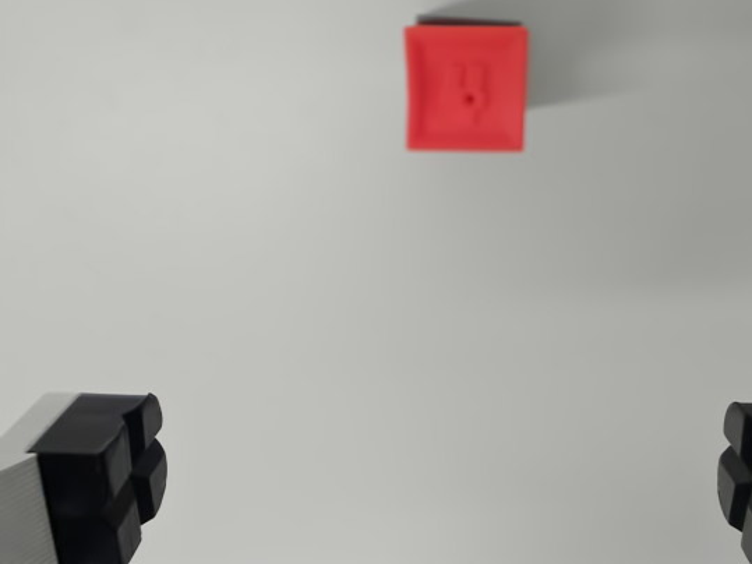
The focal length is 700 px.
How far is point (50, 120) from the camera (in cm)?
42.5
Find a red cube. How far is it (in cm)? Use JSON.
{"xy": [466, 67], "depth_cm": 31.4}
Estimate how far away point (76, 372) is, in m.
0.470
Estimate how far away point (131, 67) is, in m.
0.416
